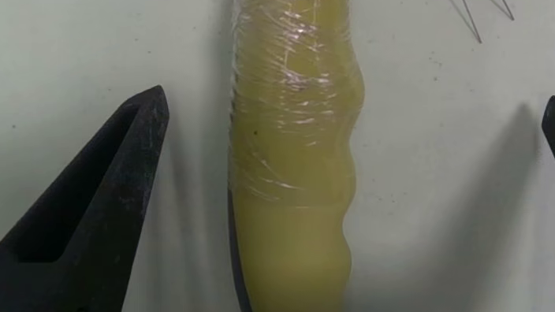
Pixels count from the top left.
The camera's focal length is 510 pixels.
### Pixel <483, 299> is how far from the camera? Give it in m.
0.146 meters

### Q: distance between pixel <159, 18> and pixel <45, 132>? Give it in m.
0.044 meters

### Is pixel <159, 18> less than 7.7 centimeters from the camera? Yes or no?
no

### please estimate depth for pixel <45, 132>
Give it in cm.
13.9 centimeters

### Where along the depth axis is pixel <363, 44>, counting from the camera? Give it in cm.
12.6 centimeters

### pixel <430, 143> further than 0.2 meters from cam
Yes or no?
no

